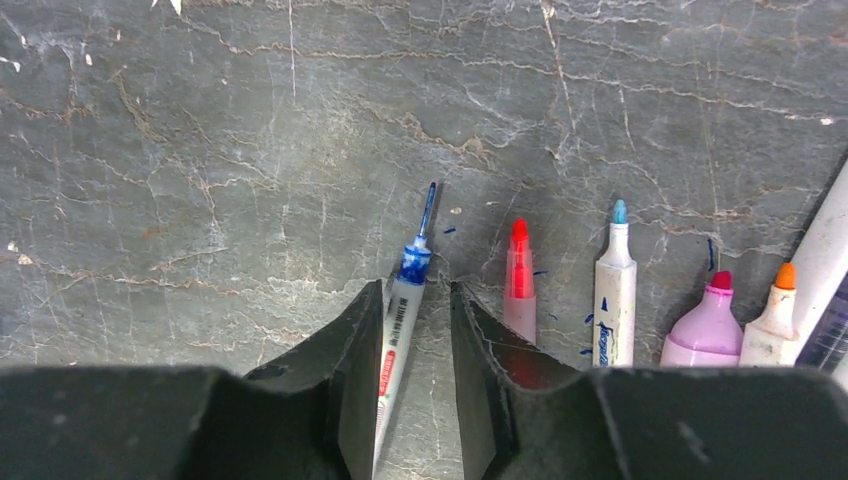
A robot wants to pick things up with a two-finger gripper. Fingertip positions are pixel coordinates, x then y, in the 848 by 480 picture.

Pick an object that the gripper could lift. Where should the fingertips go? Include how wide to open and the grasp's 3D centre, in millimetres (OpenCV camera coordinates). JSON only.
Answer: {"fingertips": [[470, 276], [566, 273]], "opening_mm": 33, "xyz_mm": [33, 12, 150]}

